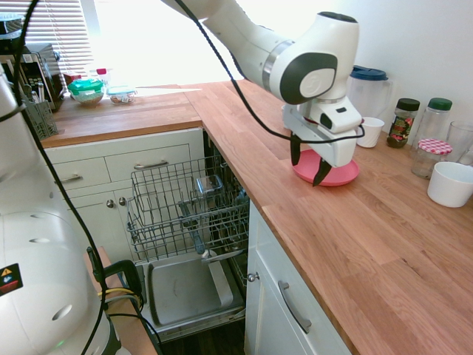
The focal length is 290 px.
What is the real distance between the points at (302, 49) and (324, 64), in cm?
4.1
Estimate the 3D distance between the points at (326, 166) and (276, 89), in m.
0.23
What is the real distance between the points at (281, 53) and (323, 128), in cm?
17.1
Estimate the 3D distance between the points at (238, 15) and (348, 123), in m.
0.26
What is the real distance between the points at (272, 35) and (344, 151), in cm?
24.4
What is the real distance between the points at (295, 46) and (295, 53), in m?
0.02
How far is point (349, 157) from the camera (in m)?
0.56
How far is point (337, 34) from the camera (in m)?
0.45
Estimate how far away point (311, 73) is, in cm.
44.0
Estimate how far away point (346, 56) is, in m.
0.48
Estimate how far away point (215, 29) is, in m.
0.45
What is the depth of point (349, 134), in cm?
53.3
